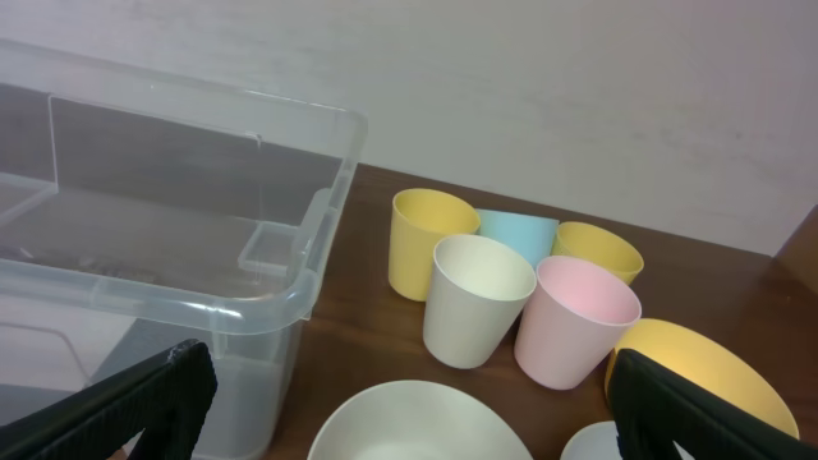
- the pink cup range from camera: 27.9 cm
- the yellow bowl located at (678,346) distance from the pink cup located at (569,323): 13.7 cm
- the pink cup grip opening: 6.4 cm
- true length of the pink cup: 9.9 cm
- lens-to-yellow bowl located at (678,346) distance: 34.2 cm
